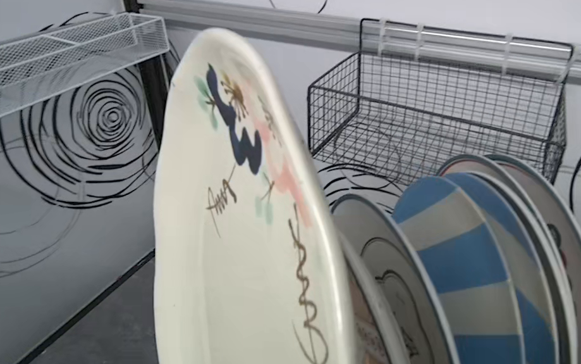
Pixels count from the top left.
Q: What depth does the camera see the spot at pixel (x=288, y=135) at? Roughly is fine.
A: About 4 in from the camera.
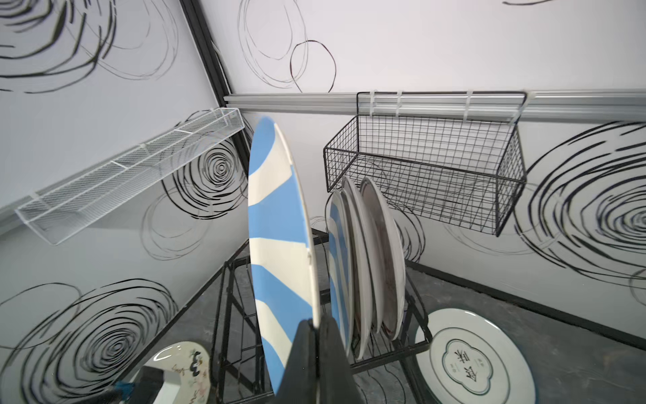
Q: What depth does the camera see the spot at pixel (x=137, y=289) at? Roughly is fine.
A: About 23 in from the camera.
